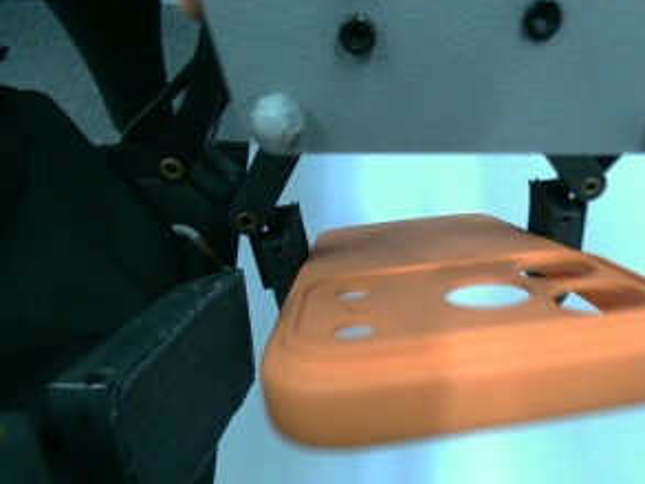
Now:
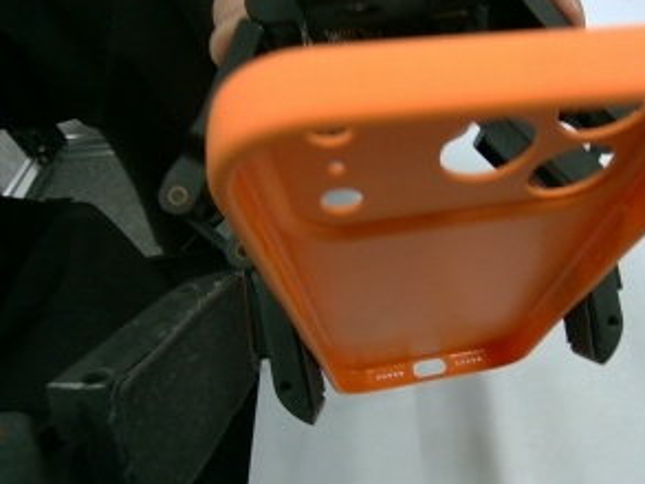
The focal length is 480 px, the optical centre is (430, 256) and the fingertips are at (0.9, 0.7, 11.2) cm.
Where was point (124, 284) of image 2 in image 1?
[87, 197]
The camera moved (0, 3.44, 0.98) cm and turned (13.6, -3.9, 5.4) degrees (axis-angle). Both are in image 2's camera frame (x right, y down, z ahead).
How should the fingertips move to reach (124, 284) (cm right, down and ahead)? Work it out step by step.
Match in image 1: (87, 197)
Lens distortion: small
Without the rotation = (87, 197) rotated by (-13.6, 3.9, -5.4) degrees = (133, 341)
Disparity in y = 341 - 284 = 57 px
Pixels from centre = 341 - 256 = 85 px
Depth = (focal length * move down - pixels from centre * move ahead) / disparity = (480 * 3.44 - 85 * 0.98) / 57 = (1651.2 - 83.3) / 57 = 1567.9 / 57 = 27.5 cm
Right of the camera: about -17.7 cm
Down from the camera: about 1.6 cm
Offset = (right, down, depth) - fingertips = (-17.7, 1.6, 27.5) - (0.9, 0.7, 11.2) = (-18.6, 0.9, 16.3) cm
Would closing now pinch that exact spot? no
